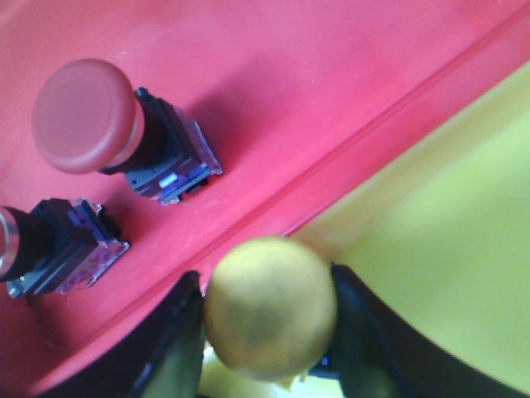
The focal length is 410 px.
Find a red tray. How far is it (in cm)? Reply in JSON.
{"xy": [248, 83], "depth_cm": 20.0}
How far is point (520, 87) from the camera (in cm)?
15.9
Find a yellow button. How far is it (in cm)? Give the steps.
Position in the image: (269, 307)
Edges: (254, 379), (287, 238)
Span in the image = √((287 − 254)² + (379 − 238)²) = 145 px
True span ≈ 3.4 cm
Distance from the camera = focal length × true span ÷ span in the image = 410 × 3.4 ÷ 145 = 9.6 cm
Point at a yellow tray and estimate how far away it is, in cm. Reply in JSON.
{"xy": [448, 231], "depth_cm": 16.7}
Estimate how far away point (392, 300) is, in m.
0.17
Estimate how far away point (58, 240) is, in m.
0.17
